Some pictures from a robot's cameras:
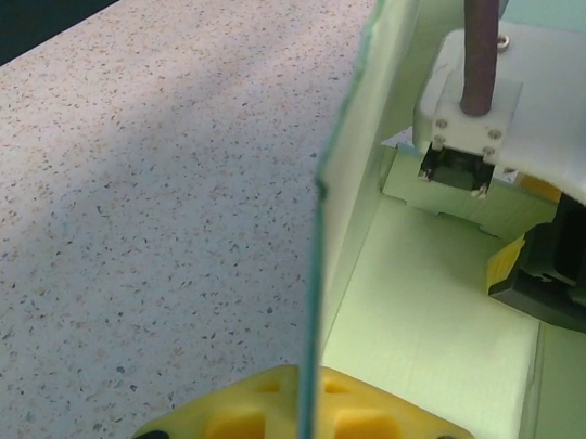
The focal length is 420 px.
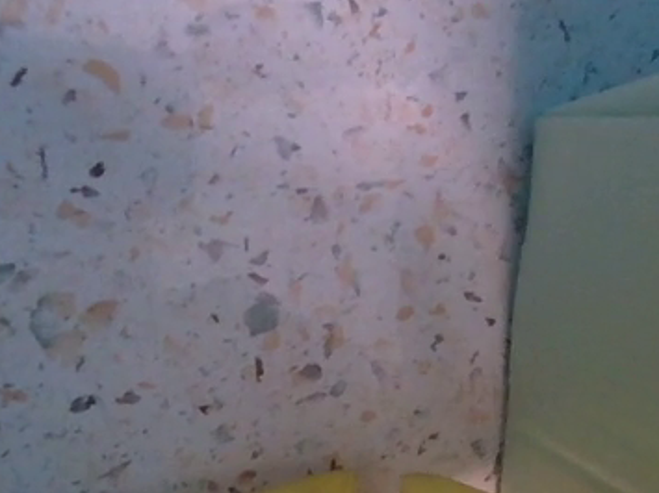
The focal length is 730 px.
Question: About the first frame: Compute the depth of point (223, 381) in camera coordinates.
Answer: About 0.203 m.

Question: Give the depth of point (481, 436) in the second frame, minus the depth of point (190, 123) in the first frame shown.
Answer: -0.199 m.

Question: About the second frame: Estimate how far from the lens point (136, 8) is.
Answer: About 0.078 m.

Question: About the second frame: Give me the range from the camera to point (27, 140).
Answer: About 0.077 m.

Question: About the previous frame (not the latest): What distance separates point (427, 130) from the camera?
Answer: About 0.135 m.

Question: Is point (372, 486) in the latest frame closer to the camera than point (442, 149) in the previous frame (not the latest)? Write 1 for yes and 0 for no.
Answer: 1

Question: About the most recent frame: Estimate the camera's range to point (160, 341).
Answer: About 0.085 m.

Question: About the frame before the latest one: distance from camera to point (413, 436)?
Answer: About 0.061 m.

